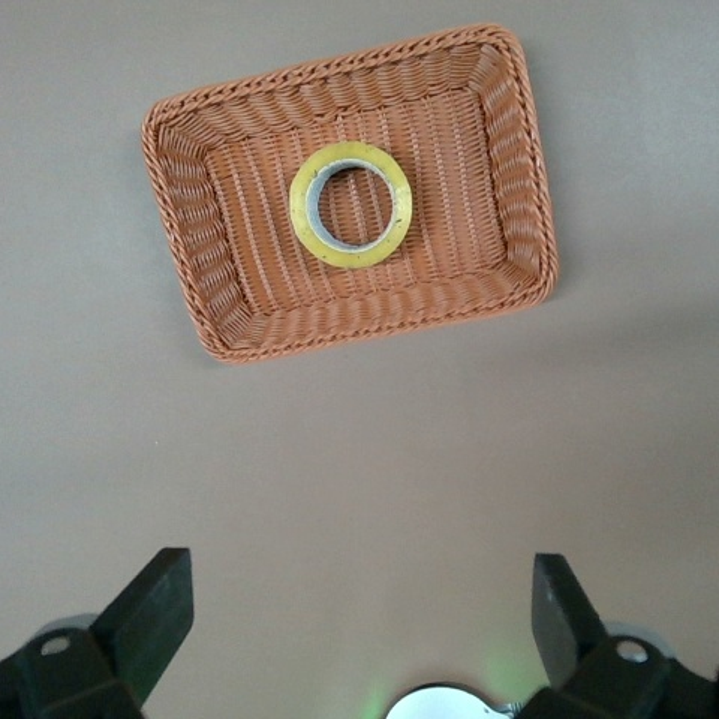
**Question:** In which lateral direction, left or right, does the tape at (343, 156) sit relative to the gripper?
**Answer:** left

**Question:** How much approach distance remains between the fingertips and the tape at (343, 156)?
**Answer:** approx. 373 millimetres

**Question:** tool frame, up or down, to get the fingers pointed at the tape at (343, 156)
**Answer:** up

